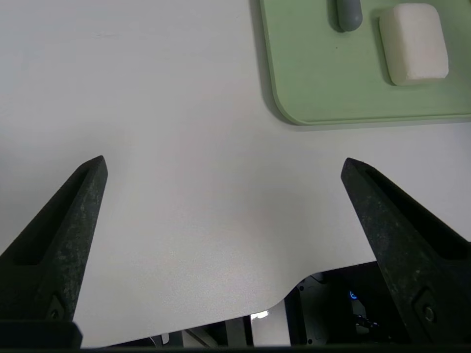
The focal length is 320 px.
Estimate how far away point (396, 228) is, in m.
0.091
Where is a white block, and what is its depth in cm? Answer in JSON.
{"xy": [411, 35], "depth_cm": 33.0}
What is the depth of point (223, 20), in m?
0.309
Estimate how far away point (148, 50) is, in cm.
28.7
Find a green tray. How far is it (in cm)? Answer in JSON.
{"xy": [333, 87], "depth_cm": 32.9}
